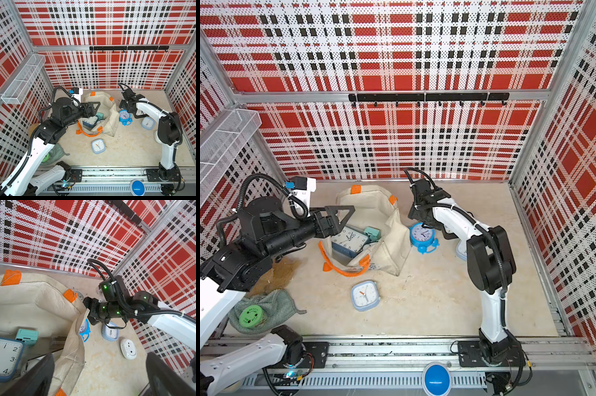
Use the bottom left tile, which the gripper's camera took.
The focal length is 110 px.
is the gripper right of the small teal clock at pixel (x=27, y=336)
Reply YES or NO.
YES.
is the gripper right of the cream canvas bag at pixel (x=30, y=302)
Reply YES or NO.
YES.
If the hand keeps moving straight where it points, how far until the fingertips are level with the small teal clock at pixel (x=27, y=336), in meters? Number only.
0.200
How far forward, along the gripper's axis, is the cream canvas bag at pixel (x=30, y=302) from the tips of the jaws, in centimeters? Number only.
24.6
